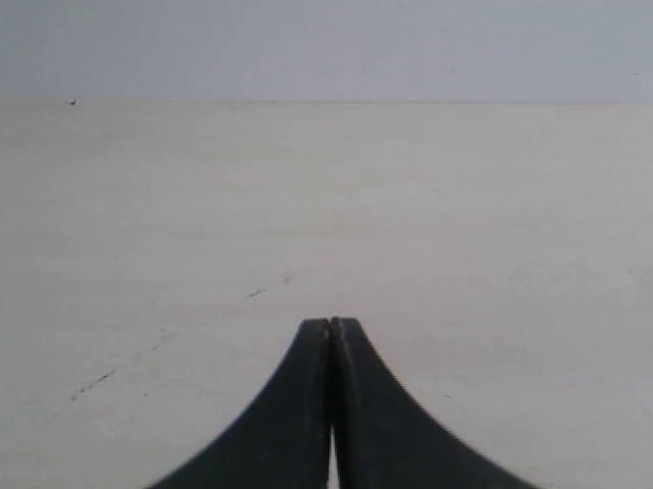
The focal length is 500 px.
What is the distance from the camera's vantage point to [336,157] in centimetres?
54.1

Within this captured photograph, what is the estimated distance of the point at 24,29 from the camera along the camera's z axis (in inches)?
23.07

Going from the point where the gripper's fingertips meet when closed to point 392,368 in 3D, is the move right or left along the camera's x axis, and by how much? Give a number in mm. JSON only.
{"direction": "right", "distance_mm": 41}

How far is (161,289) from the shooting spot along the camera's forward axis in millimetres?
369

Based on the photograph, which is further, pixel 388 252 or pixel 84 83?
pixel 84 83

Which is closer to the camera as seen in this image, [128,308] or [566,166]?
[128,308]

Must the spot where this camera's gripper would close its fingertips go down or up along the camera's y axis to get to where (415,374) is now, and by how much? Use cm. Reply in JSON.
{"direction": "down", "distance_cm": 6.4}

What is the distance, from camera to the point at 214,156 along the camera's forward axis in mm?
532

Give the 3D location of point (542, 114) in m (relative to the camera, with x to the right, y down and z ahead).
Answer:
(0.281, -0.139, 0.653)

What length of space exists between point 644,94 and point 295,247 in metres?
0.561

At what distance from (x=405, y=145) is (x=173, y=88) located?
303 mm

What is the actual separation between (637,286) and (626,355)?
0.078m

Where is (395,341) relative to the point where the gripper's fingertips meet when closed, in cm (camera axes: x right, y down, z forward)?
(4.6, 4.9, 21.8)

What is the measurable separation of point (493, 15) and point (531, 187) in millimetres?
238

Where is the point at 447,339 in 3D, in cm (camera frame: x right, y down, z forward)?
(8.3, 8.0, 34.1)

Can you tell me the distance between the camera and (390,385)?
0.283 ft

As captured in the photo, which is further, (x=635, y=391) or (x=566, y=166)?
(x=566, y=166)

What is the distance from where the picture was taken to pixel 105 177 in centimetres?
48.8

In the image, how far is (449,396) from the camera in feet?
1.001

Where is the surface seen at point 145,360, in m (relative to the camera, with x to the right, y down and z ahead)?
(-0.113, 0.087, 0.319)

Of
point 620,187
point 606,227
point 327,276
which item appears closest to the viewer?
point 327,276

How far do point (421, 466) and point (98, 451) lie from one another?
0.865 feet

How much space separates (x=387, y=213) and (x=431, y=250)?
6.0 centimetres

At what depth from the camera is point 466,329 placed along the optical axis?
34.9 cm

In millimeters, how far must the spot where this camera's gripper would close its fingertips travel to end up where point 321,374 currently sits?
30

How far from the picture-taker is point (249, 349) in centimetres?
32.8

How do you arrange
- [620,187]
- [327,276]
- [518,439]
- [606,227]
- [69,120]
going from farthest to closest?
[69,120], [620,187], [606,227], [327,276], [518,439]
